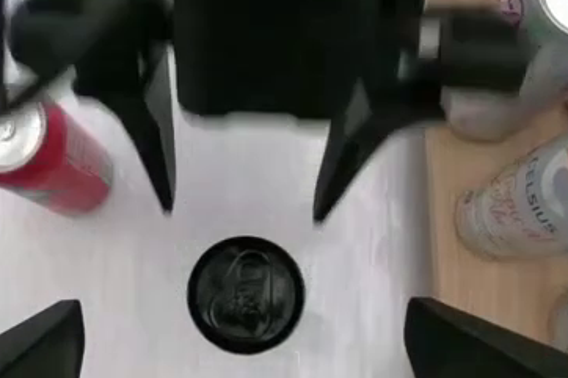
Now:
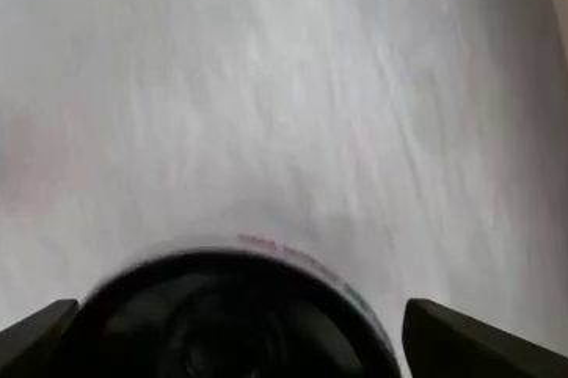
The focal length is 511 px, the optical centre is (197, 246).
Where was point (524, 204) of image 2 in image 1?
[407, 304]
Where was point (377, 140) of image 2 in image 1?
[336, 246]
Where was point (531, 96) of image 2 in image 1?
[422, 247]
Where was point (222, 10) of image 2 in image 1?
[272, 154]
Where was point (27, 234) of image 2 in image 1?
[126, 241]
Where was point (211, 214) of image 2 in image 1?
hidden
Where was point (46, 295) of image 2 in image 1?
[125, 279]
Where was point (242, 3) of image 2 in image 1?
[284, 154]
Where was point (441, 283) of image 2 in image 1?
[352, 335]
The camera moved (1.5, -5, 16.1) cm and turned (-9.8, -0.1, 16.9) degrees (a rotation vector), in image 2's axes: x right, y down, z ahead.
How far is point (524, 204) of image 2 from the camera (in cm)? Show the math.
Same point in image 1: (407, 304)
Lens distortion: small
Without the rotation = (407, 304) rotated by (9.8, 0.1, -16.9) degrees = (404, 153)
Disparity in x = 404 − 524 = -120 px
Pixels from centre = 404 − 197 = 207 px
Depth = (focal length × move right − pixels from centre × move ahead) ÷ disparity = (511 × 1.5 − 207 × 16.1) ÷ (-120) = (766.5 − 3332.7) ÷ (-120) = -2566.2 ÷ (-120) = 21.4 cm
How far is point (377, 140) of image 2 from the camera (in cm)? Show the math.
Same point in image 1: (336, 246)
Lens distortion: small
Without the rotation = (336, 246) rotated by (9.8, 0.1, -16.9) degrees = (321, 117)
Disparity in x = 321 − 377 = -56 px
Pixels from centre = 321 − 197 = 124 px
Depth = (focal length × move right − pixels from centre × move ahead) ÷ disparity = (511 × 1.5 − 124 × 16.1) ÷ (-56) = (766.5 − 1996.4) ÷ (-56) = -1229.9 ÷ (-56) = 22.0 cm
